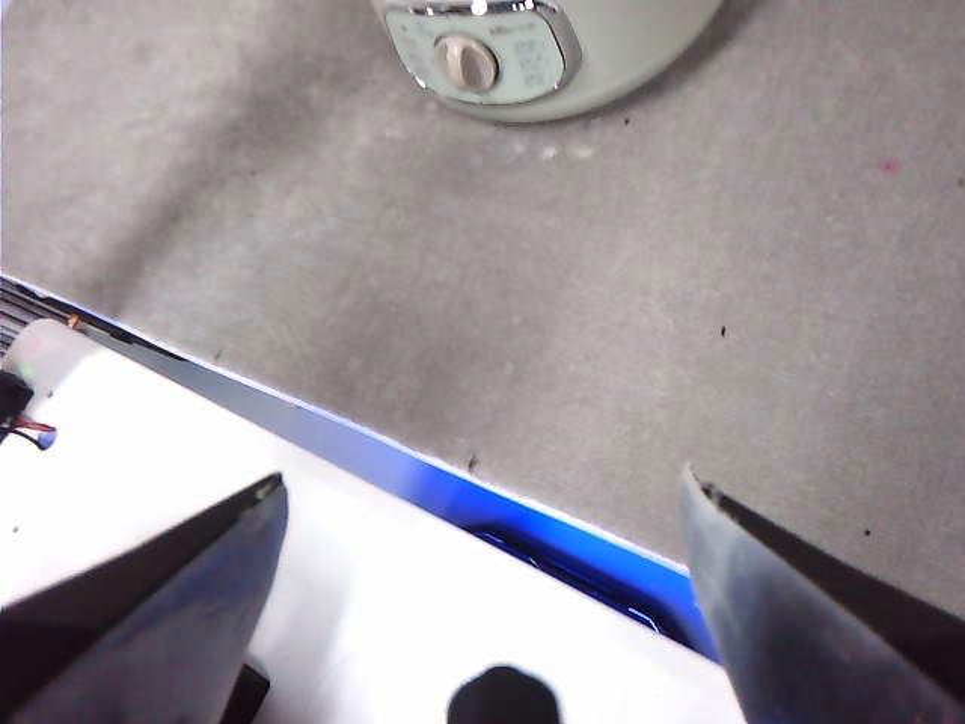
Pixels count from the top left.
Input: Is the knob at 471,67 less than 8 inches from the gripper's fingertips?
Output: nope
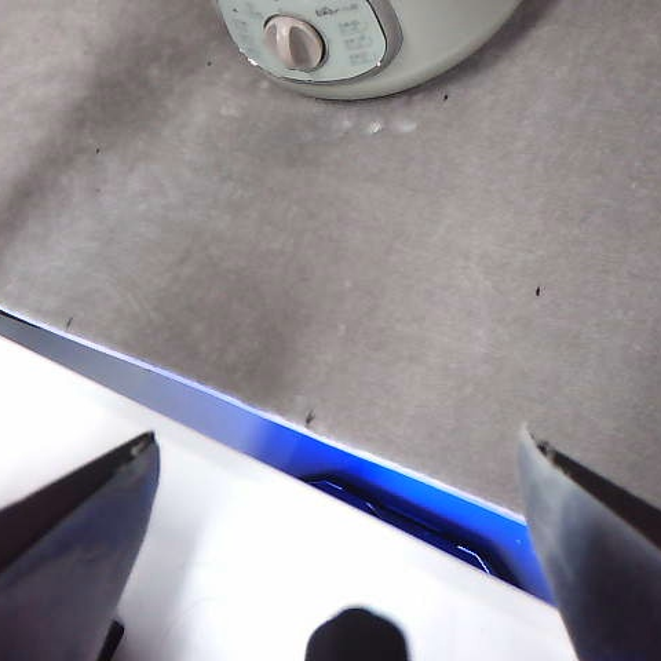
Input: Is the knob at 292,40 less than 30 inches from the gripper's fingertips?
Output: yep
